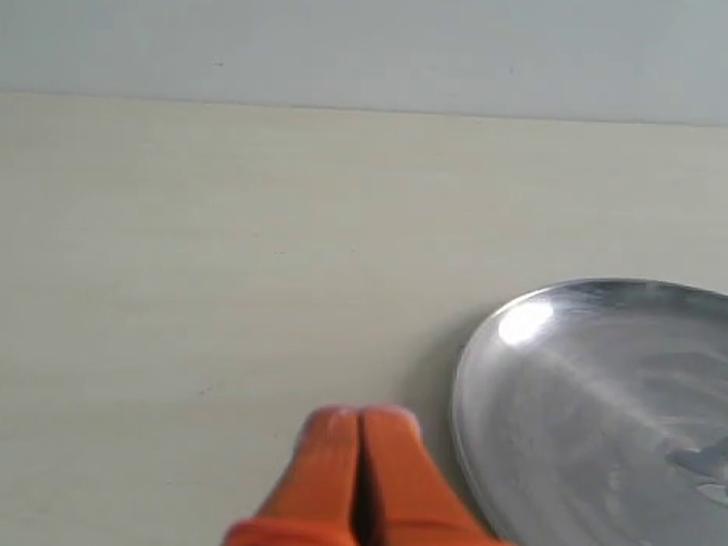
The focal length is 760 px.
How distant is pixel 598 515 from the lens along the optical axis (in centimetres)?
33.0

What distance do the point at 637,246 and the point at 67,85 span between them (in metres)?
0.461

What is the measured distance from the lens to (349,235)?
0.495 meters

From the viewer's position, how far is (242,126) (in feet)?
2.023

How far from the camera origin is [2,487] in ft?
1.024

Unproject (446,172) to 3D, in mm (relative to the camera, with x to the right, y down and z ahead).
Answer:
(64, -78, 586)

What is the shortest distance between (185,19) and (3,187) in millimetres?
200

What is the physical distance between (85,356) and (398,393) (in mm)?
157

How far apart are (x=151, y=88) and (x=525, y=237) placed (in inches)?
13.20

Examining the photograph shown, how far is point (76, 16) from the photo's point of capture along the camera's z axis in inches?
23.32

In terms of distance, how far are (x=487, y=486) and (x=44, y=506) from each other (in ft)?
0.593

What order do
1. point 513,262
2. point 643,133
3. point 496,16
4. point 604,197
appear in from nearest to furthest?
point 513,262
point 604,197
point 496,16
point 643,133

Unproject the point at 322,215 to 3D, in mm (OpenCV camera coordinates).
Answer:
(-28, -39, 514)

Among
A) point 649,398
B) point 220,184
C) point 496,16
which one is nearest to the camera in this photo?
point 649,398

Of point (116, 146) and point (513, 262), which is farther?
point (116, 146)

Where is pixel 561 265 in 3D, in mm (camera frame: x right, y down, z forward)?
(127, -5, 493)

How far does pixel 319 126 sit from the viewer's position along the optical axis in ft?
2.072

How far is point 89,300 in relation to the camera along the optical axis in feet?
1.360

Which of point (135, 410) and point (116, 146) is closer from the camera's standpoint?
point (135, 410)

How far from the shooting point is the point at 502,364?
1.299 feet

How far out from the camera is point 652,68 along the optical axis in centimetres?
67.1

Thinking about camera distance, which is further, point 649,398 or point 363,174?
point 363,174

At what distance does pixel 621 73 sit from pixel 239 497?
522 millimetres
